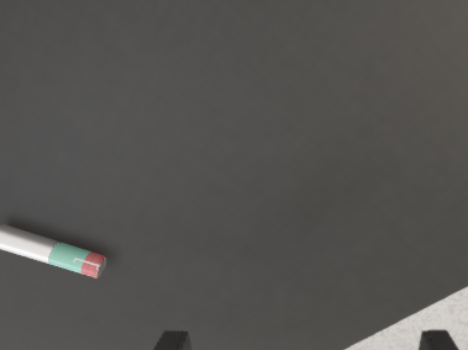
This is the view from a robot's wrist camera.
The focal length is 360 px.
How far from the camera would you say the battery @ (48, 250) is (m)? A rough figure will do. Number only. 0.17
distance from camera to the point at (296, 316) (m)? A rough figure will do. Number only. 0.18
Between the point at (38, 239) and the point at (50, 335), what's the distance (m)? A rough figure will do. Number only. 0.10
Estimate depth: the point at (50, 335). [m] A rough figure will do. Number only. 0.23
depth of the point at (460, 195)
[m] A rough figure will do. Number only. 0.12
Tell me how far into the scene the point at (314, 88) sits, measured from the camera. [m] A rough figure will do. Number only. 0.11
